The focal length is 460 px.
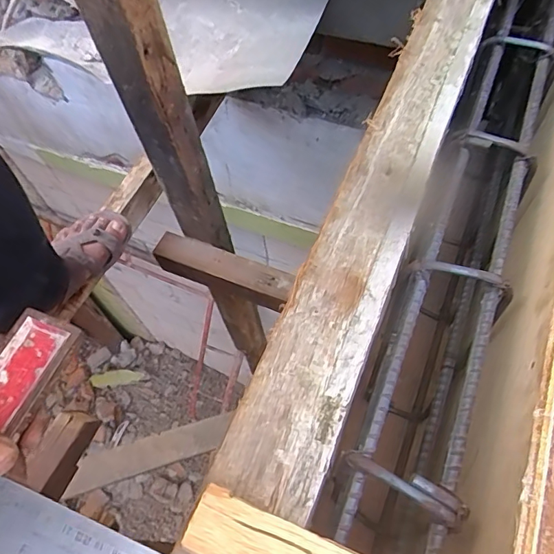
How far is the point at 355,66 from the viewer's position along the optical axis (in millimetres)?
841

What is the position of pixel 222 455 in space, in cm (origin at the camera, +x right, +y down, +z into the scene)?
(-3.0, 9.9, 25.7)

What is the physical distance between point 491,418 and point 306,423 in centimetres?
14.5

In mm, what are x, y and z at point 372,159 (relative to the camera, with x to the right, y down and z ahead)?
(72, -89, 353)

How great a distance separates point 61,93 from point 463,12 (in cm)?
108.3

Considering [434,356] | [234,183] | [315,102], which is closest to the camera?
[434,356]

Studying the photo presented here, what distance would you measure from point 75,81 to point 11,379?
1066 mm

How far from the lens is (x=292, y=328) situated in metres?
0.29

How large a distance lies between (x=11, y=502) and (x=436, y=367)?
1.873 ft

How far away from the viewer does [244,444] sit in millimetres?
259

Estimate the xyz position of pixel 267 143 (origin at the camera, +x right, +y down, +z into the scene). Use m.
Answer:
(-0.021, -0.296, 1.035)

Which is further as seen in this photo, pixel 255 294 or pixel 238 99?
pixel 238 99

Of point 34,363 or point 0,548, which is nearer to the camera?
point 0,548

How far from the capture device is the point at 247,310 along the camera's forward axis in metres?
1.11

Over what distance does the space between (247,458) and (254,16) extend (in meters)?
0.60

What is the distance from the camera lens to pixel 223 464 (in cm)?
25.4

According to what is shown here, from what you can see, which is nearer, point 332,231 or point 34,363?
point 34,363

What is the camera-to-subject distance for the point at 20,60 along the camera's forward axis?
1.19 m

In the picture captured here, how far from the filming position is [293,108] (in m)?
0.92

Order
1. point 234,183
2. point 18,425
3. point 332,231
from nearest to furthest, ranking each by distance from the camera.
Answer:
point 18,425, point 332,231, point 234,183

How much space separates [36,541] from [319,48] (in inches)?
33.44

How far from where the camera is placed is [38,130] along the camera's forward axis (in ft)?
4.53

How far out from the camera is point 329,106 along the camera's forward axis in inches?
35.50
